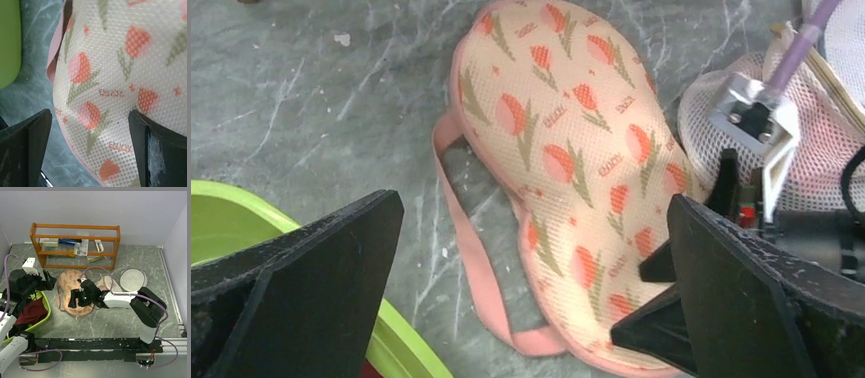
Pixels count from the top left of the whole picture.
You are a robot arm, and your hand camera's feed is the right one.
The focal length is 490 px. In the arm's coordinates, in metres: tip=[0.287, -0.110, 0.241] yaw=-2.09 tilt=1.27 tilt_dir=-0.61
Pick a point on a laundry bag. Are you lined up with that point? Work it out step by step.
Laundry bag: pixel (573, 153)
Spot straight below the gripper: (457, 278)
Gap right in the image ≈ 0.071 m
Gap up in the image ≈ 0.083 m
Image right, in the arm's axes = (cos(yaw), sin(yaw)) = (cos(-2.09), sin(-2.09)) = (-0.496, -0.868)
Image up, in the arm's axes = (-sin(yaw), cos(yaw)) = (0.868, -0.496)
Move = gap right · image right + gap up · image up = 0.071 · (-0.496, -0.868) + 0.083 · (0.868, -0.496) = (0.037, -0.103) m
New position = tip + move = (0.287, -0.110) + (0.037, -0.103) = (0.324, -0.213) m
Distance to move = √(0.037² + (-0.103)²) = 0.109 m
Lined up (within 0.02 m)? 0.109 ≥ 0.02, so no
